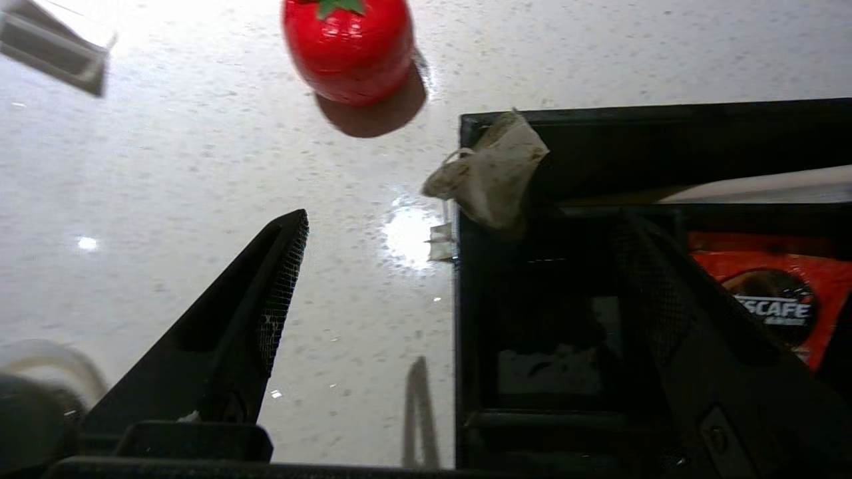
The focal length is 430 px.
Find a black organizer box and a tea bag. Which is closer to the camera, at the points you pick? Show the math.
Black organizer box: at (587, 381), depth ~ 20.9 cm
Tea bag: at (483, 180), depth ~ 13.8 cm
Comparison: 13.8 < 20.9
Answer: tea bag
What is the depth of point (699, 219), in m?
0.163
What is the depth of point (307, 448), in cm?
22.8
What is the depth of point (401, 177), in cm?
25.7
